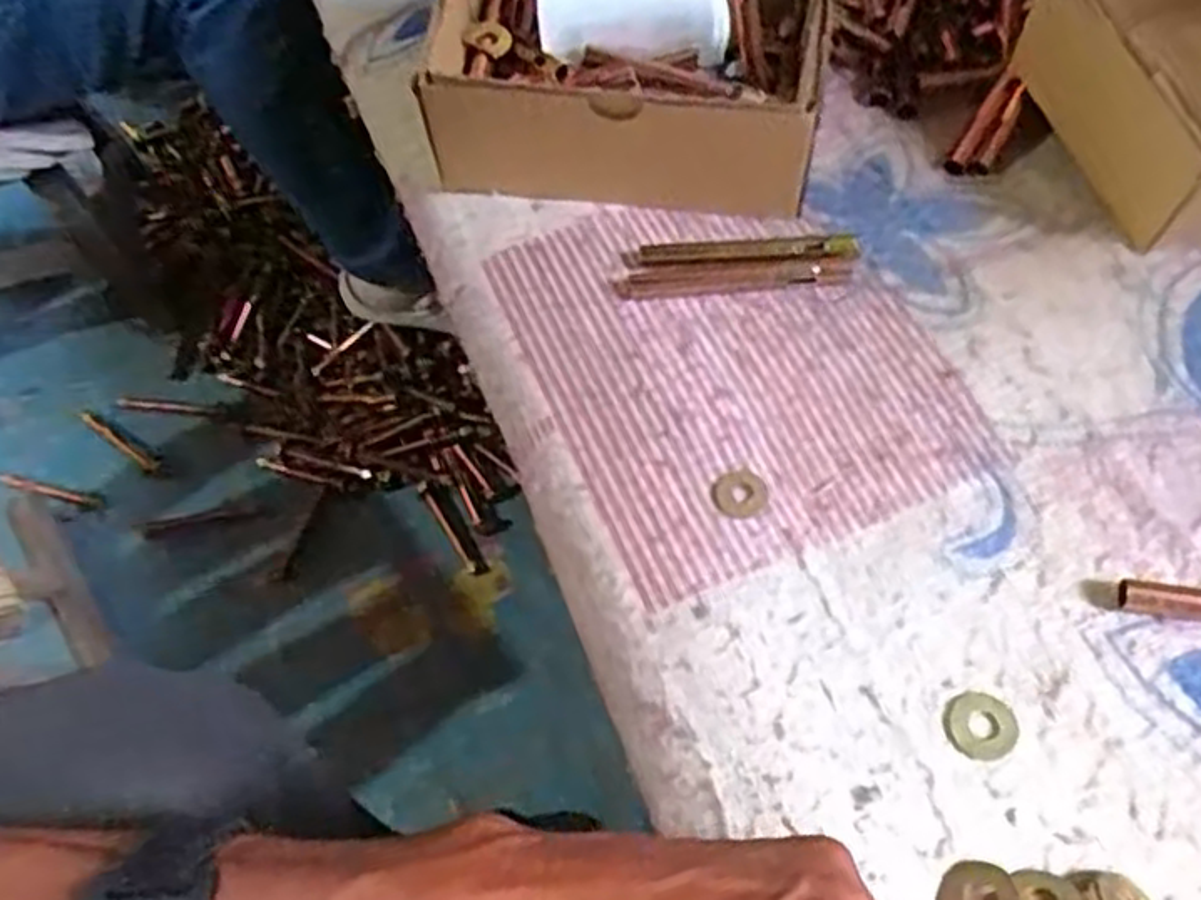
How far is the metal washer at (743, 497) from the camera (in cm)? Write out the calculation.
Edges: (709, 493), (768, 493)
Physical size ≈ 2.4 cm
Size in pixels = 768 - 709 = 59 px
Focal length ≈ 1040 px
Depth = focal length · physical size / size in pixels = 1040 · 2.4 / 59 = 42.3 cm
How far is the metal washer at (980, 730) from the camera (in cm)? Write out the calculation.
Edges: (942, 725), (1018, 725)
Physical size ≈ 2.8 cm
Size in pixels = 1018 - 942 = 76 px
Depth = focal length · physical size / size in pixels = 1040 · 2.8 / 76 = 38.3 cm
